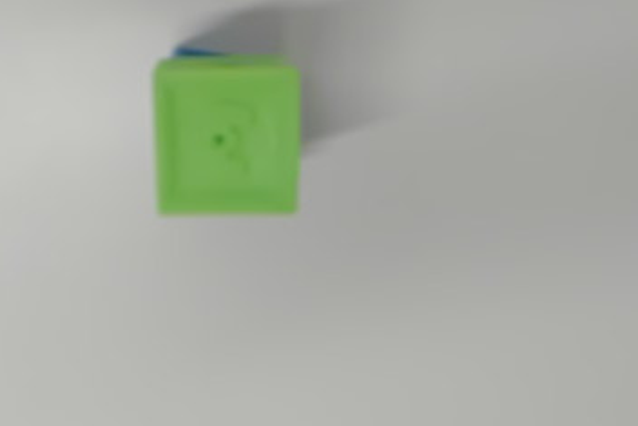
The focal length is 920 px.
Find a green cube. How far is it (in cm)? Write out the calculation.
Location: (225, 107)
Edge pixels: (156, 135), (299, 135)
Size in pixels = 299 - 156 = 143 px
True size ≈ 5.4 cm
Distance = focal length * true size / size in pixels = 920 * 5.4 / 143 = 34.7 cm
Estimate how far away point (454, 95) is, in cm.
44.0
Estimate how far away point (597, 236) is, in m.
0.46
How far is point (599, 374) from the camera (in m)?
0.48
